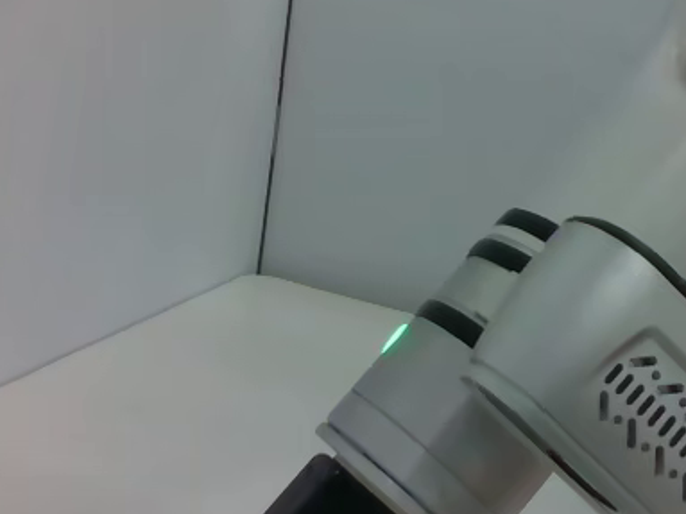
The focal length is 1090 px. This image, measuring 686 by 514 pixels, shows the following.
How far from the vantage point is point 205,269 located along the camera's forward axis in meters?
0.89

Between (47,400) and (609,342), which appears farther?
(47,400)

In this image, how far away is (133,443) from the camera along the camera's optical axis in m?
0.64

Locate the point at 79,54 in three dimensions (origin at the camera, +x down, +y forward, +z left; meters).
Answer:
(-0.120, 0.669, 0.156)

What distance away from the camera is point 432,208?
0.93m

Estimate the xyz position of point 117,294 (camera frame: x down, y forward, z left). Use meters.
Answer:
(0.026, 0.773, 0.156)

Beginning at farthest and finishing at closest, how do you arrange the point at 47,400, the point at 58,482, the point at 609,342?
1. the point at 47,400
2. the point at 58,482
3. the point at 609,342

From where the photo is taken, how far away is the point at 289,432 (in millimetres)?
679

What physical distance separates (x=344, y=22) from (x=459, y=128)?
0.13 metres

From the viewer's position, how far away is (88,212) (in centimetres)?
71.8

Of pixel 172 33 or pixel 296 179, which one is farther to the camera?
pixel 296 179

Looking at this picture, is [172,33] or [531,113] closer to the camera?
[172,33]

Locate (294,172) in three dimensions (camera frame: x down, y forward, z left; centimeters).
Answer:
(-7.3, 95.8, 4.2)

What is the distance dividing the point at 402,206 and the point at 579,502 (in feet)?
1.19

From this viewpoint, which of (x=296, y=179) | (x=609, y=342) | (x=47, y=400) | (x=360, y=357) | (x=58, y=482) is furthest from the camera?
(x=296, y=179)

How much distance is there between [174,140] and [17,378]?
0.681 feet

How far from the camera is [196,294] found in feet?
2.92

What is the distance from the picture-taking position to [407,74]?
2.982ft

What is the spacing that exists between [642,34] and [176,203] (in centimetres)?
38.1

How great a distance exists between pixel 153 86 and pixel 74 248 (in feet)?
0.41

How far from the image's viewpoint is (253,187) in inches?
37.13

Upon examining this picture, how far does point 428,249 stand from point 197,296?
0.654 ft

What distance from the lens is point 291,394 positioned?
2.408 feet
